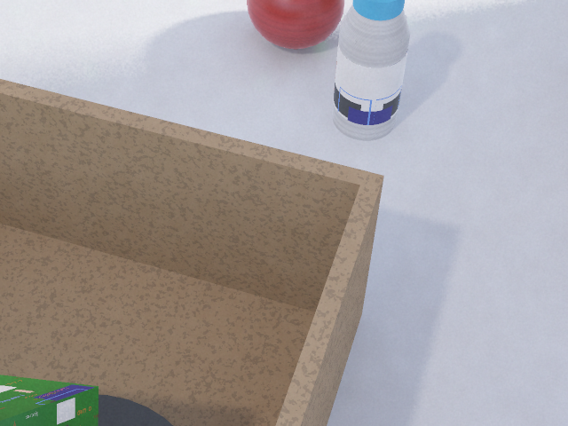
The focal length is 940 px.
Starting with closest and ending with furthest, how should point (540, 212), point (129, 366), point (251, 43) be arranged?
point (129, 366), point (540, 212), point (251, 43)

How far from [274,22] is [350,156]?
10.5cm

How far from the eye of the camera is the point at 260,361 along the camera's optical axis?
50.7cm

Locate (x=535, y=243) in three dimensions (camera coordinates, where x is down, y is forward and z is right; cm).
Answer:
(1.8, 56.4, 15.0)

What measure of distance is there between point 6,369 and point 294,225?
0.17m

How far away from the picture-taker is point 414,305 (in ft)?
1.76

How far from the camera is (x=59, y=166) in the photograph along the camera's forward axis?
49.6 centimetres

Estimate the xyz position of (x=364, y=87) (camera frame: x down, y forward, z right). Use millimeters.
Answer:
(-76, 575, 49)

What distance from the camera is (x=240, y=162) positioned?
0.45m

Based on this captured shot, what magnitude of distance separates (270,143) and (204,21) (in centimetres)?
12.7

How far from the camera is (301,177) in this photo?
17.35 inches

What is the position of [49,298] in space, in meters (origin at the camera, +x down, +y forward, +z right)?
(0.048, 0.528, -0.131)

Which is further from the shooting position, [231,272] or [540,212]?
[540,212]

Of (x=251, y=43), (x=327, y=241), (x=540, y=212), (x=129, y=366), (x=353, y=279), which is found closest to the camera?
(x=353, y=279)

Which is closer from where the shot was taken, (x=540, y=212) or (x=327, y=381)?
(x=327, y=381)

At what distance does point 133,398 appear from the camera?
1.614 ft

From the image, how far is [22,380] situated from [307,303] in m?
0.20

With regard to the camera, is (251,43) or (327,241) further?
(251,43)

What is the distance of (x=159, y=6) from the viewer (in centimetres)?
69.0

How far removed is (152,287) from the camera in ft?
1.75

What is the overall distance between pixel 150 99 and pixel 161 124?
0.606 feet

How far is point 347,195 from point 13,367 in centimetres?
20.5

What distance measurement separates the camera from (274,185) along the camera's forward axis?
0.45m
